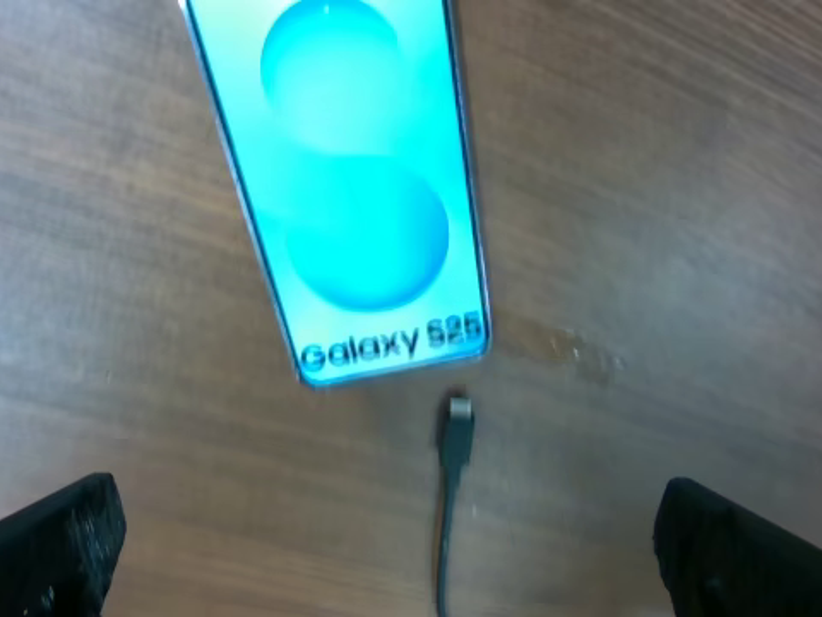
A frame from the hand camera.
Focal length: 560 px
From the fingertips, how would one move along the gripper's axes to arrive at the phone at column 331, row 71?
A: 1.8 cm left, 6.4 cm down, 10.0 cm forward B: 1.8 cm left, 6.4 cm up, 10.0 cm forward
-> B
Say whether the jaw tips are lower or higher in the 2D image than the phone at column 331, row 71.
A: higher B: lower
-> B
